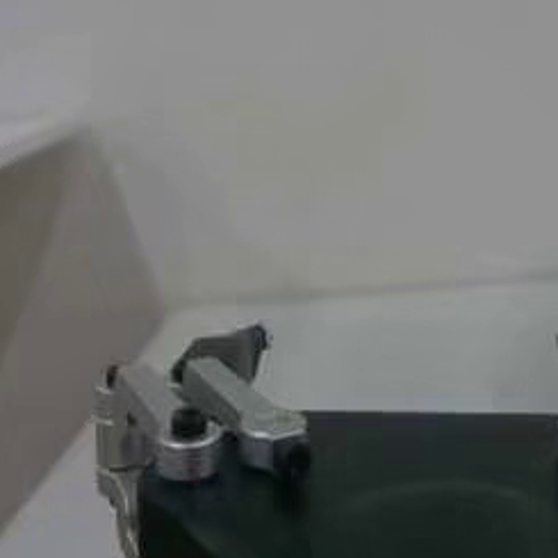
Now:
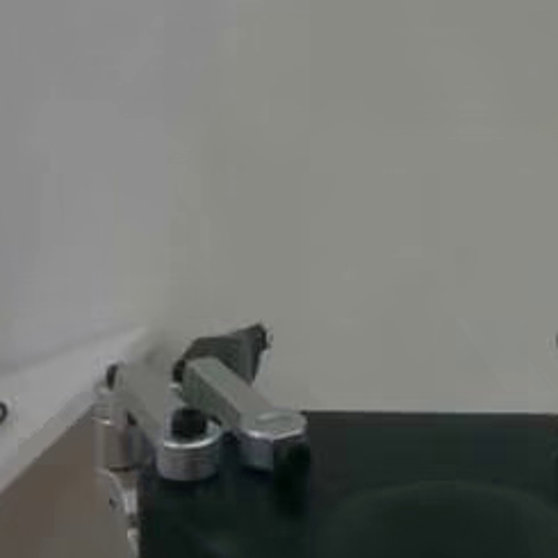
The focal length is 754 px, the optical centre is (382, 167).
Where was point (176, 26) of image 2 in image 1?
out of view
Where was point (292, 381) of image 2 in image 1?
[200, 197]
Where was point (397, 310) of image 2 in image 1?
[314, 153]
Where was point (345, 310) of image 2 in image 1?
[265, 142]
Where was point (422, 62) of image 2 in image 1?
out of view
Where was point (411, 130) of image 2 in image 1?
out of view
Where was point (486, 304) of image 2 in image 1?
[398, 166]
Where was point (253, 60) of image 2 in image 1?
out of view
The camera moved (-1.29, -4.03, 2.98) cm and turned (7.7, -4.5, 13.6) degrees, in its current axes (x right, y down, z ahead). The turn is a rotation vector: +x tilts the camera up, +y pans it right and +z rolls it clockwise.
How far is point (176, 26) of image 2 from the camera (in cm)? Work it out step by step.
Match in image 1: out of view, so can't triangulate
Estimated depth ~ 70.7 cm
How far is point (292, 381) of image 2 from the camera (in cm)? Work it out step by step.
Match in image 1: (200, 197)
Lens distortion: small
With the camera's turn undone = (200, 197) rotated by (-7.7, 4.5, -13.6) degrees = (283, 333)
Shift in y = 333 - 381 = -48 px
Pixels from centre = 333 - 167 = 166 px
Depth = (focal length * move down - pixels from centre * move ahead) / shift = (754 * (-4.03) - 166 * 2.98) / (-48) = (-3038.62 - 494.68) / (-48) = -3533.3 / (-48) = 73.6 cm
